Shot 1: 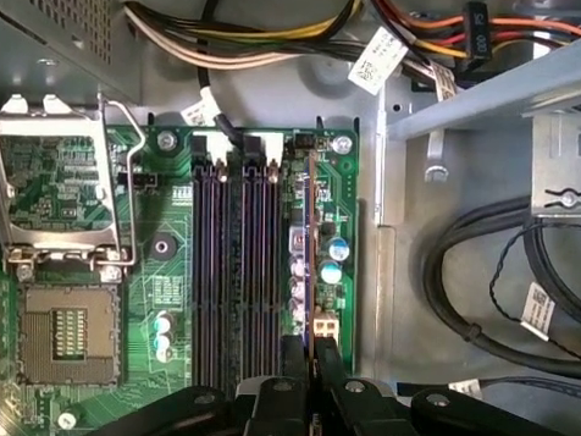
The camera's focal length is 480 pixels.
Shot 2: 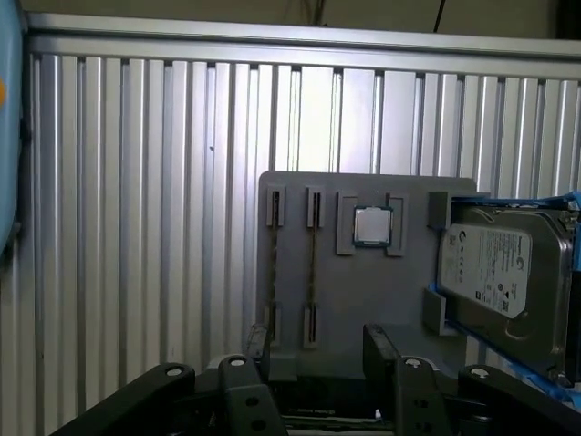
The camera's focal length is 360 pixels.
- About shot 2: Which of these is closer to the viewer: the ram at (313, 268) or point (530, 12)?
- The ram at (313, 268).
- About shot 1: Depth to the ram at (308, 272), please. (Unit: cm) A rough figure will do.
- Around 20 centimeters.
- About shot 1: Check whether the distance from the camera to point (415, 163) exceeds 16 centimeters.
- Yes.
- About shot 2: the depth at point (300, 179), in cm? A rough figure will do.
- Around 33 centimeters.
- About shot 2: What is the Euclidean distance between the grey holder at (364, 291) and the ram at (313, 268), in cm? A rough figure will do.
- Around 5 centimeters.
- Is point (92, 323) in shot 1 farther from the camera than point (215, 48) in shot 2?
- No.
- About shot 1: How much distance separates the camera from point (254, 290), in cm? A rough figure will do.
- Around 19 centimeters.
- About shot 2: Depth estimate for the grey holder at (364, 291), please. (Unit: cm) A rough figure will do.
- Around 34 centimeters.
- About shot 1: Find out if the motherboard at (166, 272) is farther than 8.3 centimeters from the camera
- Yes.
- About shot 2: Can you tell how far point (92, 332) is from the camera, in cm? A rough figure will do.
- Around 34 centimeters.
